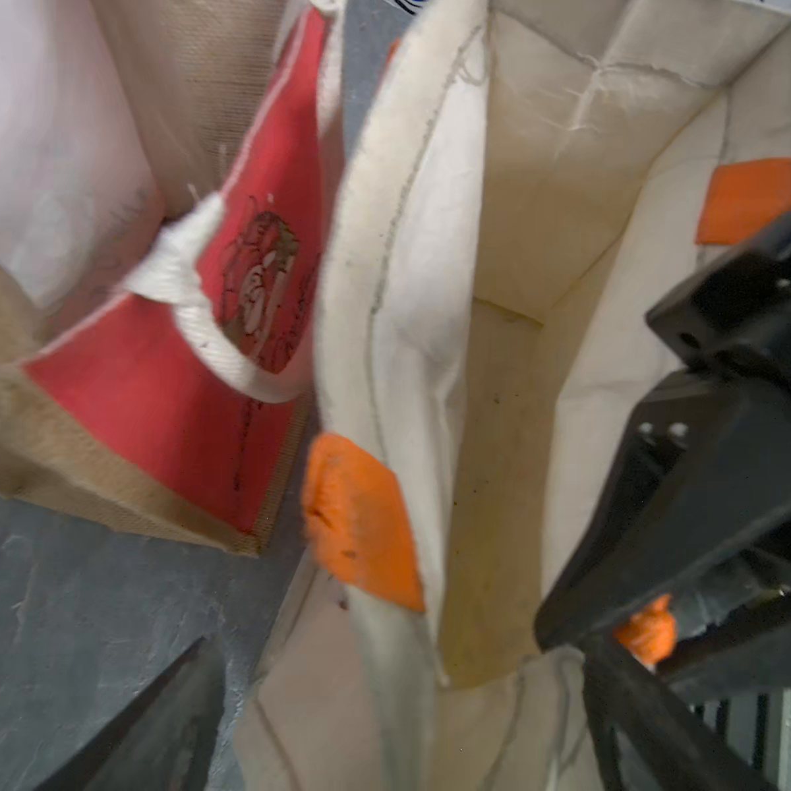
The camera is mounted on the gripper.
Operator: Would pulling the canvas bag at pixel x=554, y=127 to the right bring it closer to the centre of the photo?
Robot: No.
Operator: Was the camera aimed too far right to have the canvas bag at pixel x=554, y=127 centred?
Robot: No.
